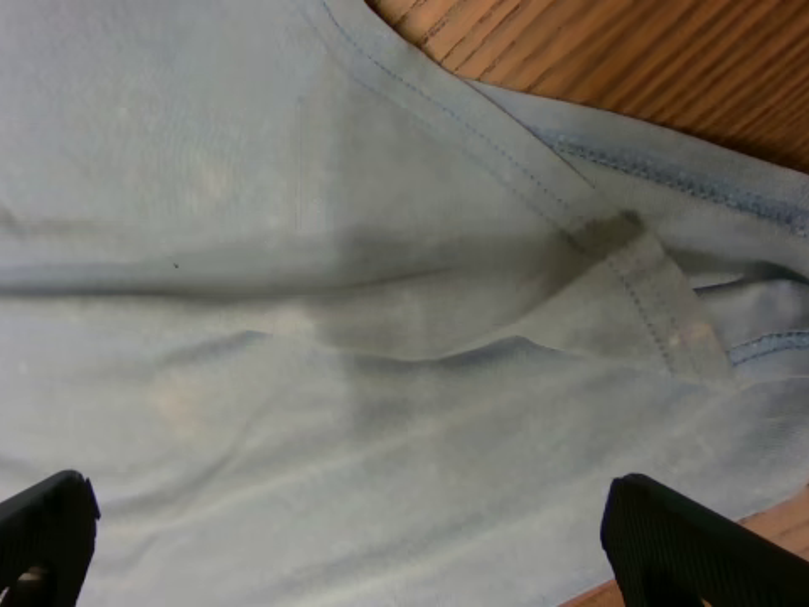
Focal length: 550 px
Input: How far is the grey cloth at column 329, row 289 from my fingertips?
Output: 4.2 in away.
